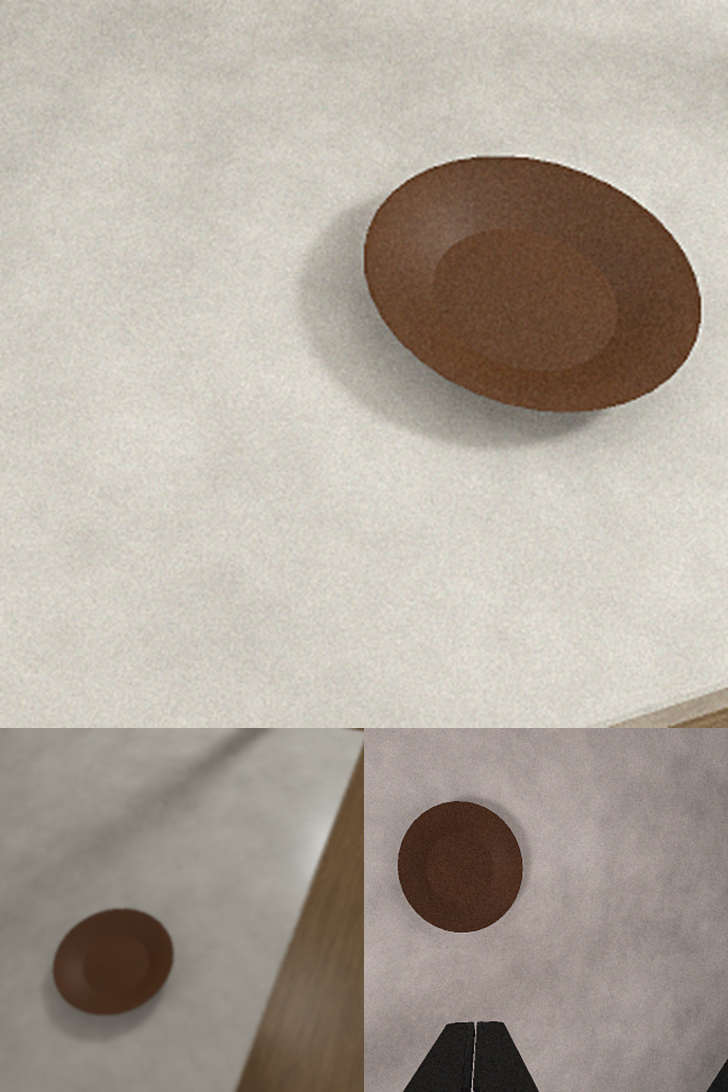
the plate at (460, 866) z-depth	36.5 centimetres
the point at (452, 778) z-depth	35.5 centimetres
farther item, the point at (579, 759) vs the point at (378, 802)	The point at (579, 759)
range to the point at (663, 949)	59.4 centimetres
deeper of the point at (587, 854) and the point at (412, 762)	The point at (587, 854)
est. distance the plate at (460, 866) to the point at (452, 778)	10.3 centimetres
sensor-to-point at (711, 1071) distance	71.5 centimetres
